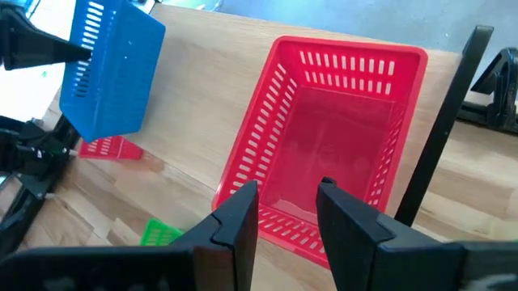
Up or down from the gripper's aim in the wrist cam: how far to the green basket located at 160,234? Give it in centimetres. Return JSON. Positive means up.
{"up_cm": -22.6}
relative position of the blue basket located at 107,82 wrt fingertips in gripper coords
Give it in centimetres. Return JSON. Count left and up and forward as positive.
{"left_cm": 17.1, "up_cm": 2.4, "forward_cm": 17.9}
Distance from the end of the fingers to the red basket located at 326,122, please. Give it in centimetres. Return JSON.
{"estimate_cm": 14.4}
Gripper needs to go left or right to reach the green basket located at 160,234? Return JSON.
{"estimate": "left"}
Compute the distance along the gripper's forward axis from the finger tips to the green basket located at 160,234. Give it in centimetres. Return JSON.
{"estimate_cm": 25.0}
